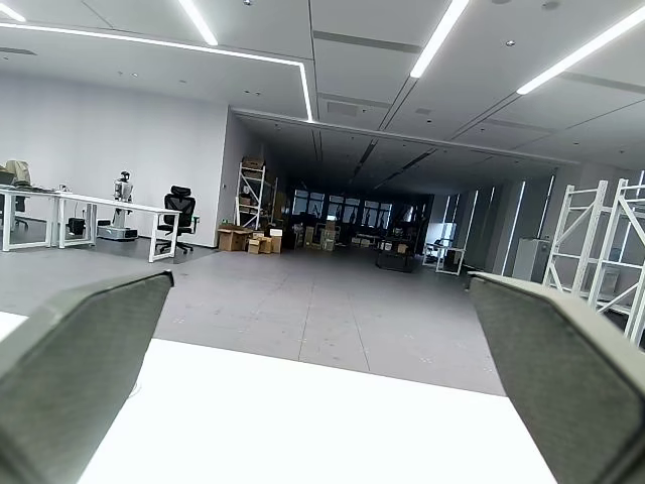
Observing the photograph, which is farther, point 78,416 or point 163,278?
point 163,278

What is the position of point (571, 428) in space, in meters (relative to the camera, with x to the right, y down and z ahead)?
(0.052, 0.035, 0.063)

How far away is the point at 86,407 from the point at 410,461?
0.36 meters

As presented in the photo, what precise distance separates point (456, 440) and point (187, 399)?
327mm

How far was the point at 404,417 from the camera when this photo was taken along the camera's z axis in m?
0.40

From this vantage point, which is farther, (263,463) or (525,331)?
(263,463)

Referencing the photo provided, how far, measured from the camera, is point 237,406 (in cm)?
37.1

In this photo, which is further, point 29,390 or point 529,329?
point 529,329

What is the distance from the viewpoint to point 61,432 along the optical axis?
0.166 ft

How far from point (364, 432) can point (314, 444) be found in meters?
0.07

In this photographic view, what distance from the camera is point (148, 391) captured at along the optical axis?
1.225ft

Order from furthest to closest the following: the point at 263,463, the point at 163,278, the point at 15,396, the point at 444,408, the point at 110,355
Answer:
the point at 444,408 > the point at 263,463 > the point at 163,278 > the point at 110,355 > the point at 15,396

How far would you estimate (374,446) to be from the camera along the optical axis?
0.34 m

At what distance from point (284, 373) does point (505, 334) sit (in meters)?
0.41

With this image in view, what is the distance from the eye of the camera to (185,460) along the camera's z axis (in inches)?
11.30

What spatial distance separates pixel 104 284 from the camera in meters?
0.06

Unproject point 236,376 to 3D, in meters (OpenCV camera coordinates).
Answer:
(-0.120, 0.165, 0.431)

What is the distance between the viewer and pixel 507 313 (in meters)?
0.08

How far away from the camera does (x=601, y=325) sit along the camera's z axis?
0.06m

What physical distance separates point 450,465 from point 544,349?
344mm

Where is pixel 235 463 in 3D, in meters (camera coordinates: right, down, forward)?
(-0.082, 0.195, 0.293)

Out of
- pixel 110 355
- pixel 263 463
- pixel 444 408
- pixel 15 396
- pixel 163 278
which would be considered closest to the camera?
pixel 15 396

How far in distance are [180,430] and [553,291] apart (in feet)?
1.20
